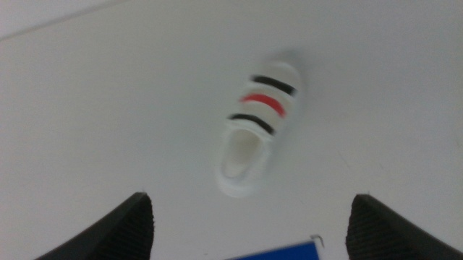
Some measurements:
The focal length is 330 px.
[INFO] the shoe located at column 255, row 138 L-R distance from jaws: 0.014 meters right
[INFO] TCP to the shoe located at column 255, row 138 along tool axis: 0.171 meters
